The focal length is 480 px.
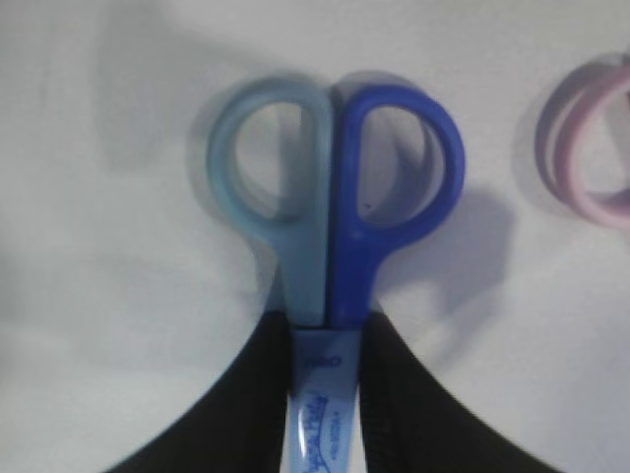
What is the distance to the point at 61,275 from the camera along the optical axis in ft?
0.361

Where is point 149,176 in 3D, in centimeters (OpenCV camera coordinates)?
(-3.5, -0.9, 10.2)

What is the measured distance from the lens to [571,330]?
0.397 feet

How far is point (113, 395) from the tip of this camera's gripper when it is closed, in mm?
54

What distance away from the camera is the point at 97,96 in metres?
0.096

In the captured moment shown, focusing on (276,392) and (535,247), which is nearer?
(276,392)

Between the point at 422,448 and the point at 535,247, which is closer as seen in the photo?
the point at 422,448

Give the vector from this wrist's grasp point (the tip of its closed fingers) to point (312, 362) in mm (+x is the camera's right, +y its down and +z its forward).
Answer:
(-3, 0, -10)

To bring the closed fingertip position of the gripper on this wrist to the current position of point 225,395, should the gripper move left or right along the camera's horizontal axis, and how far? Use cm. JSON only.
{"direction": "left", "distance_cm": 1.7}

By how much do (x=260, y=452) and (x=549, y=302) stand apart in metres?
0.080

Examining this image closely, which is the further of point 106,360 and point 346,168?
point 106,360

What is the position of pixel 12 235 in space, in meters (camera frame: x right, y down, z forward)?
(-0.066, 0.003, 0.106)

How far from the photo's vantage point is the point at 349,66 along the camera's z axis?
0.314 feet

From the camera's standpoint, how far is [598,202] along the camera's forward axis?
0.353ft

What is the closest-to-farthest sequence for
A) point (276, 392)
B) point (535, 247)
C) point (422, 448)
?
point (422, 448)
point (276, 392)
point (535, 247)

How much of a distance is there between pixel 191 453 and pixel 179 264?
52 mm

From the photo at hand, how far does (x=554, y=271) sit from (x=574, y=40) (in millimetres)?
51

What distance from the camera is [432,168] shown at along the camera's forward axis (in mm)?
104

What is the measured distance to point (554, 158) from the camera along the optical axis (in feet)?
0.340

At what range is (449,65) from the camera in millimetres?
96

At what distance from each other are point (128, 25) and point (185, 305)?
61 mm

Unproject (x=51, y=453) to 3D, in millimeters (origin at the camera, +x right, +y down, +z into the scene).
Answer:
(-70, 62, 129)

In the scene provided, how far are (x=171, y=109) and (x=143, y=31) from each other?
0.015m

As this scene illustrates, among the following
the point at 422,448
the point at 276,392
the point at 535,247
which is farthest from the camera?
the point at 535,247

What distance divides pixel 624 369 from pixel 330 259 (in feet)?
0.278

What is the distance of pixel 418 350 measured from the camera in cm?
12.1

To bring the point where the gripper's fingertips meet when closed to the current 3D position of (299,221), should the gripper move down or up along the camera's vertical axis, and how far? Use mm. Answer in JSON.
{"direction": "up", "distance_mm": 31}
